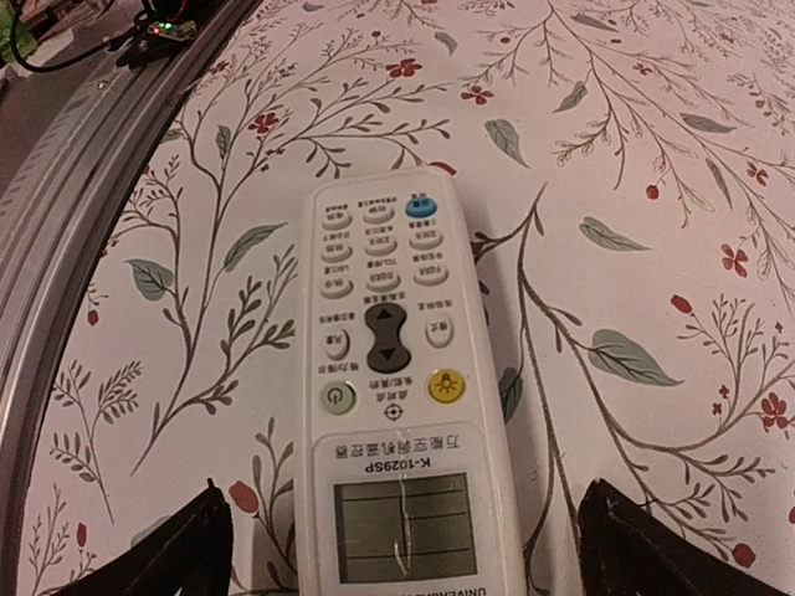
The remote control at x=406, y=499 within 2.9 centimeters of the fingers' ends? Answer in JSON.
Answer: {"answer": true}
